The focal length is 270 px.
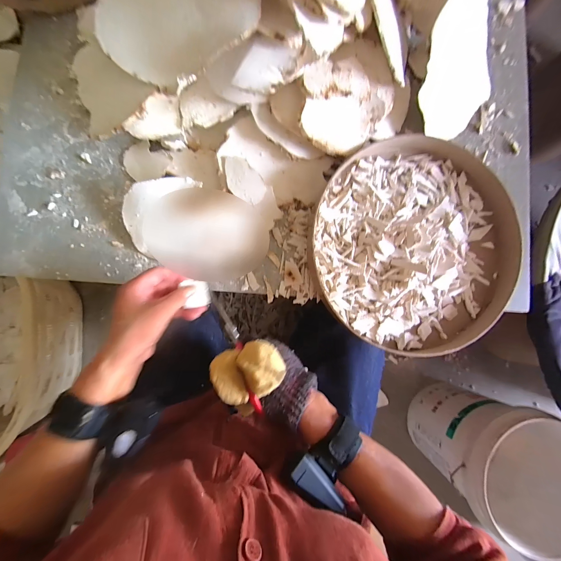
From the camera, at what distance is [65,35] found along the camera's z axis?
412mm

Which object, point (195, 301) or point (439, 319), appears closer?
point (195, 301)

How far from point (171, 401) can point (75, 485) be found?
0.13 meters

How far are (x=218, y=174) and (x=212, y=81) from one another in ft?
0.37

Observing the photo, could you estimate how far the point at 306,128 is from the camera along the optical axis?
34.6 cm

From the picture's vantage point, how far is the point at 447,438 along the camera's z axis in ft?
2.26

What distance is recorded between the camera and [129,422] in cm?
27.0

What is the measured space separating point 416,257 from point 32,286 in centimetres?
84.6

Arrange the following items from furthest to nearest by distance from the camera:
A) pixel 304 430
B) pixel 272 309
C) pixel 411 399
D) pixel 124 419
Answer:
1. pixel 411 399
2. pixel 272 309
3. pixel 304 430
4. pixel 124 419

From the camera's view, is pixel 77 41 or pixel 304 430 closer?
pixel 304 430

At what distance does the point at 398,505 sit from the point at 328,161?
1.393 feet

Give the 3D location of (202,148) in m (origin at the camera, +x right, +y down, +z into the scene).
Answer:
(-0.113, -0.191, 0.387)

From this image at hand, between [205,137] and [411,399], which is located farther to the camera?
[411,399]

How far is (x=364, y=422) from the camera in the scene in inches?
15.96

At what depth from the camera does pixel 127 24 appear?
29.0cm

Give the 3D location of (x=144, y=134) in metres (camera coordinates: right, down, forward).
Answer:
(-0.183, -0.197, 0.360)

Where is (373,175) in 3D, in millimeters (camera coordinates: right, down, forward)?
(138, -155, 395)

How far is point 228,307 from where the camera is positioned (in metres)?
0.66

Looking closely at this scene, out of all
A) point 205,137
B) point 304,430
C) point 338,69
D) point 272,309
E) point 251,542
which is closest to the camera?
point 251,542

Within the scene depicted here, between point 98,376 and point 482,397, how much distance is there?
0.89 m

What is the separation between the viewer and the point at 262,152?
14.95 inches

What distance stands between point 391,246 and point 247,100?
27.9 centimetres

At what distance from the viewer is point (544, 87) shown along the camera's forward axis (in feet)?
2.89
